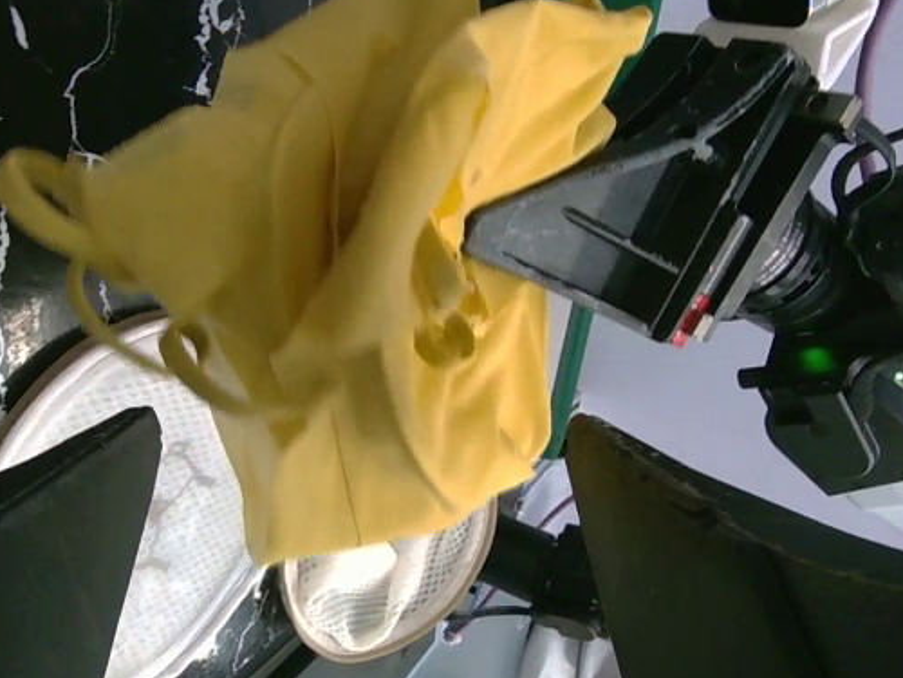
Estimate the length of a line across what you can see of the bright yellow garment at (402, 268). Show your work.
Physical span ≈ 13.0 cm
Edge pixels: (283, 30), (512, 485)
Apparent span = √((512 − 283)² + (485 − 30)²) = 509 px
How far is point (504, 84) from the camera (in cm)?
15.1
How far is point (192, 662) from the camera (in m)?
0.32
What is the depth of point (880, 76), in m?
0.65
